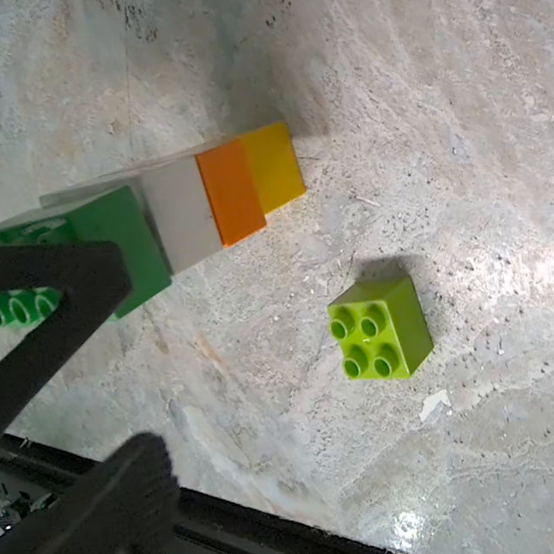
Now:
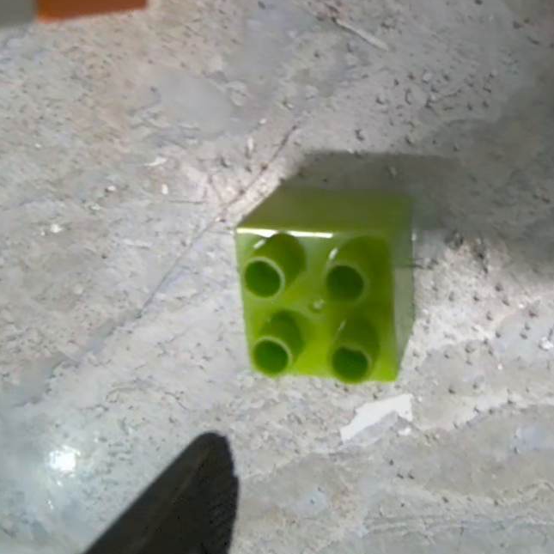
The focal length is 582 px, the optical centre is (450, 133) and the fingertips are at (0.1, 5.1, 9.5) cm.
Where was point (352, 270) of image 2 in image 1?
[370, 321]
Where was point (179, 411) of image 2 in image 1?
[345, 411]
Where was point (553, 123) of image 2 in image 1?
[461, 227]
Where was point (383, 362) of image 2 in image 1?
[399, 367]
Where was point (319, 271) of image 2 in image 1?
[359, 323]
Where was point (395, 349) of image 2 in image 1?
[405, 360]
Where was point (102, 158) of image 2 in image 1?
[285, 280]
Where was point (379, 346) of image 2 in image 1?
[397, 358]
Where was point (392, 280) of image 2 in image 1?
[388, 324]
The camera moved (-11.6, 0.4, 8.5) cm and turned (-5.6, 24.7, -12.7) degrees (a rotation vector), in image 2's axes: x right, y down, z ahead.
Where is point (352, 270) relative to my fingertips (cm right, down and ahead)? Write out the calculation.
Same point in image 1: (370, 321)
Lens distortion: small
Corrected for the turn = (370, 321) rotated by (5.6, -24.7, 12.7) degrees = (44, 232)
Parallax in x = 44 - 352 = -308 px
Pixels from centre = 44 - 450 = -406 px
Depth = (focal length × move right - pixels from centre × move ahead) / parallax = (582 × (-11.6) - (-406) × 8.5) / (-308) = (-6751.2 - (-3451)) / (-308) = -3300.2 / (-308) = 10.7 cm
Right of the camera = (x - centre x) × depth / focal length = (352 - 450) × 10.7 / 582 = -1.8 cm
Down from the camera = (y - centre y) × depth / focal length = (270 - 133) × 10.7 / 582 = 2.5 cm
From the fingertips = (right, down, depth) - fingertips = (-1.8, 2.5, 10.7) - (0.1, 5.1, 9.5) = (-1.9, -2.6, 1.2) cm
Between the fingers? no
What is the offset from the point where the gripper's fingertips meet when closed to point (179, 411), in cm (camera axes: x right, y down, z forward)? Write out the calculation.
Same point in image 1: (345, 411)
Lens distortion: small
Corrected for the turn = (345, 411) rotated by (5.6, -24.7, 12.7) degrees = (-12, 331)
Parallax in x = -12 - 179 = -191 px
Pixels from centre = -12 - 450 = -462 px
Depth = (focal length × move right - pixels from centre × move ahead) / parallax = (582 × (-11.6) - (-462) × 8.5) / (-191) = (-6751.2 - (-3927)) / (-191) = -2824.2 / (-191) = 14.8 cm
Right of the camera ≈ -7.0 cm
Down from the camera ≈ 6.6 cm
From the fingertips = (right, down, depth) - fingertips = (-7.0, 6.6, 14.8) - (0.1, 5.1, 9.5) = (-7.1, 1.5, 5.3) cm
Between the fingers? no
